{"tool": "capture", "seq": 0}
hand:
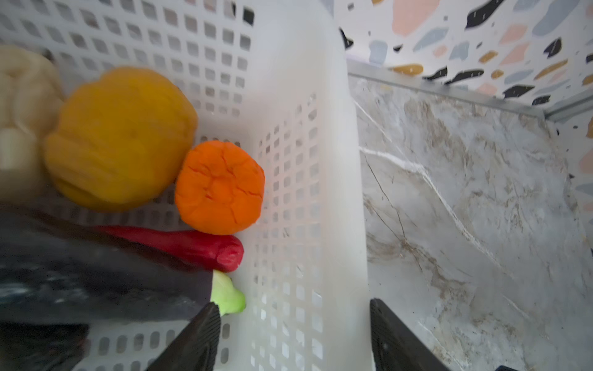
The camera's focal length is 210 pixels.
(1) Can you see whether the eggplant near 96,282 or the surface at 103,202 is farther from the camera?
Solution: Looks like the surface at 103,202.
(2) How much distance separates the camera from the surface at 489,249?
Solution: 11.5 in, roughly.
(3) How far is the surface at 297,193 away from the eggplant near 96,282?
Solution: It comes to 4.1 in.
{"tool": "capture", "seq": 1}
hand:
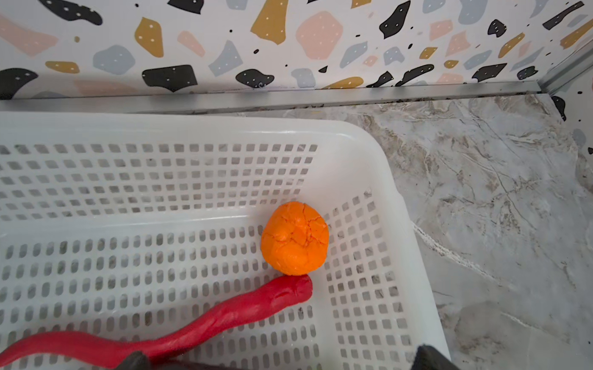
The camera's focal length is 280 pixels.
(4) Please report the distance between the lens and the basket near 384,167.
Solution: Depth: 9.0 in.
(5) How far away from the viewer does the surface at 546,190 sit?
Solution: Roughly 17.2 in from the viewpoint.
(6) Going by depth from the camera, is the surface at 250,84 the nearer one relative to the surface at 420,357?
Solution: no
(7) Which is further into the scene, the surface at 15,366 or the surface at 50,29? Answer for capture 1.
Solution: Farther: the surface at 50,29
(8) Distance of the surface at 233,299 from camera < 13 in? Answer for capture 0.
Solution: yes
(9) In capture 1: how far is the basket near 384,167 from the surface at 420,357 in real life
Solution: approx 6.2 in
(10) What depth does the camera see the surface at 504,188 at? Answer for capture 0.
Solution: Roughly 13.0 in from the viewpoint.
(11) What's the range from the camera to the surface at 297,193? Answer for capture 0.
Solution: Close to 4.7 in.
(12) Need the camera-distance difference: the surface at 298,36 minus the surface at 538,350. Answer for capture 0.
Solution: Just about -6.8 in.
